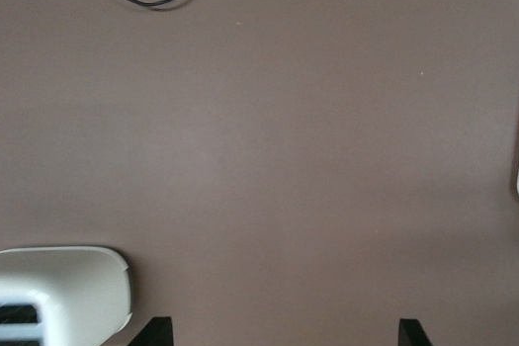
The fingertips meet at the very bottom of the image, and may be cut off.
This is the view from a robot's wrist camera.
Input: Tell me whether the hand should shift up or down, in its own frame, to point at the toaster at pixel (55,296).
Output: Down.
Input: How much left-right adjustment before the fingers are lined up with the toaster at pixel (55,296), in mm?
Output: 279 millimetres to the left.
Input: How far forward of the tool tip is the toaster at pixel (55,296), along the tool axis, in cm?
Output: Around 26.2 centimetres.
